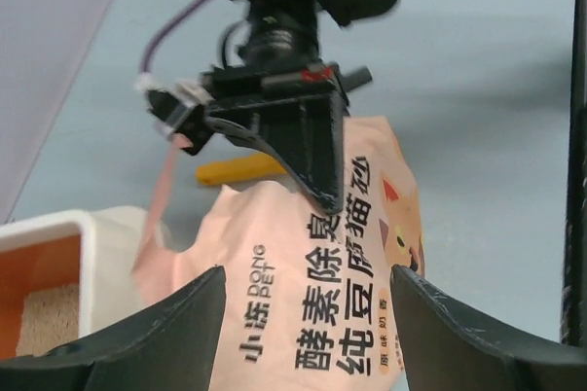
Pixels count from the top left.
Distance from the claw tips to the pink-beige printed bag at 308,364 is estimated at 10.5 centimeters.
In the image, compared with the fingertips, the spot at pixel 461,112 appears higher.
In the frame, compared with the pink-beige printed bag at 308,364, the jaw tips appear higher.
